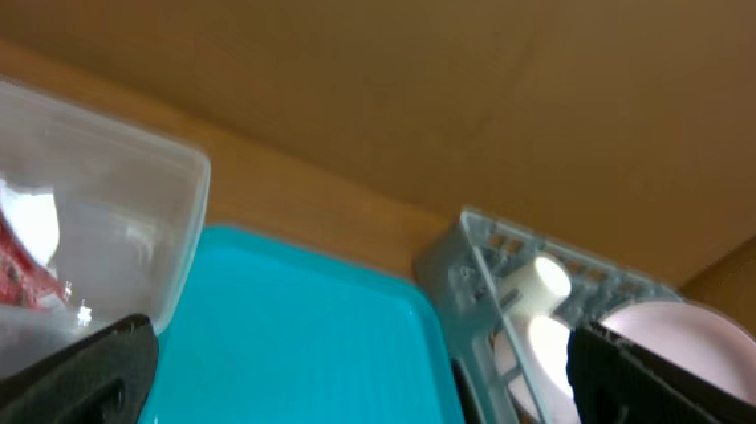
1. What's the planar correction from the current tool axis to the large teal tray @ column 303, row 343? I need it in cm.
6.0 cm to the left, then 24.3 cm down.
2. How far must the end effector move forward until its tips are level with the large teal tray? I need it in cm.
Around 23.2 cm.
